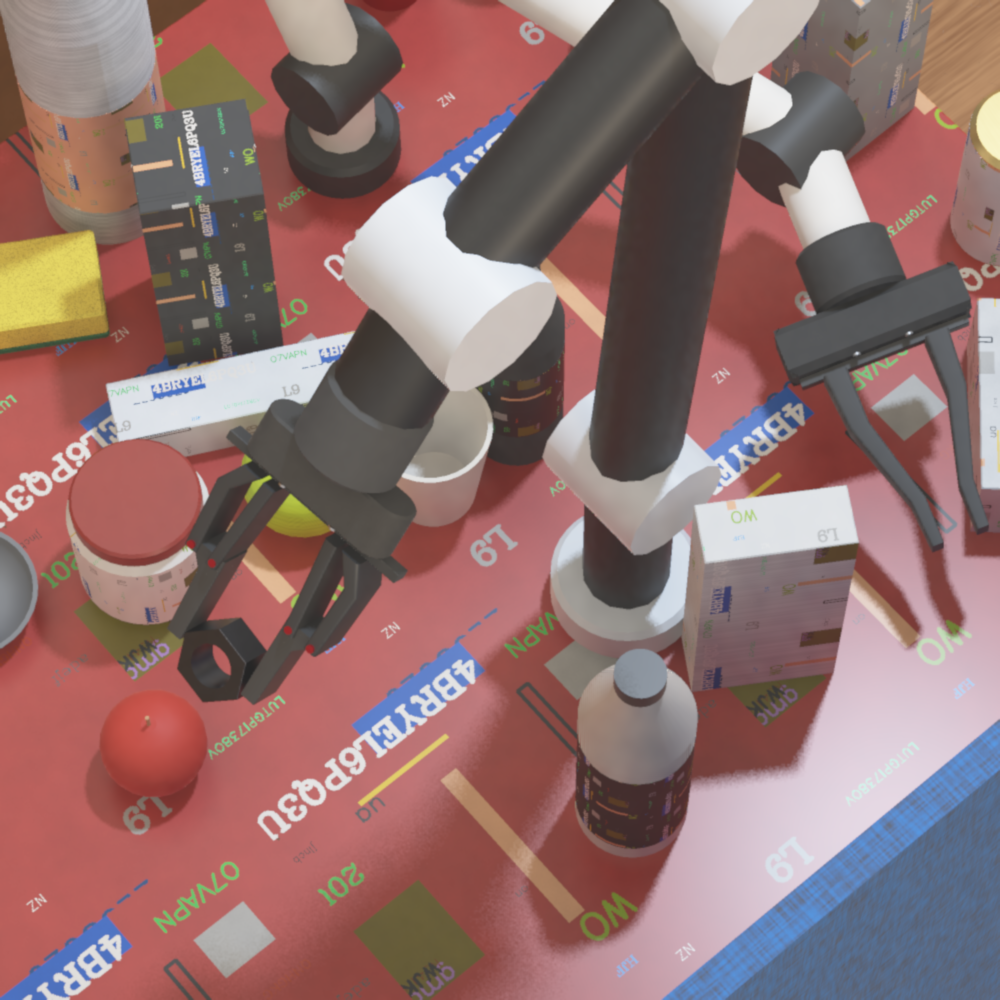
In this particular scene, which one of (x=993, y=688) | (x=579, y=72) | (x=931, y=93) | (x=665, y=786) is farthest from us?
(x=931, y=93)

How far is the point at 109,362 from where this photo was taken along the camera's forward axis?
2299mm

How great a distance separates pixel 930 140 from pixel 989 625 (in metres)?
0.354

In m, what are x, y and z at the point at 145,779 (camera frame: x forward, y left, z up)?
(2.125, 0.212, -0.167)

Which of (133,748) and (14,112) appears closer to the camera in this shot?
(133,748)

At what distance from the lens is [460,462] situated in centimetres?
226.1

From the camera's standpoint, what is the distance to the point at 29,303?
7.485ft

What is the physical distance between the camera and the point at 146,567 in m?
2.146

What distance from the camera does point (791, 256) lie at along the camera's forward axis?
91.72 inches

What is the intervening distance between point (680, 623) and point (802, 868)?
0.552 ft

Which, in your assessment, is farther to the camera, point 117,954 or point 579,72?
point 117,954

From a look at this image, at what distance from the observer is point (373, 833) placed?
2.155 meters

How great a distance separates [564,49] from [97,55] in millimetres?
388

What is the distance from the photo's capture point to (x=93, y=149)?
7.321 feet

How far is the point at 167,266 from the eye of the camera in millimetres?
2184

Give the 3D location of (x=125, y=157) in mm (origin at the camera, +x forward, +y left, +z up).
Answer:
(2251, 237, 217)

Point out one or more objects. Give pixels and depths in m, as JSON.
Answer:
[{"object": "jar", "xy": [135, 528], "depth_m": 2.140}, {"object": "bottle", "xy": [634, 755], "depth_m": 2.015}]
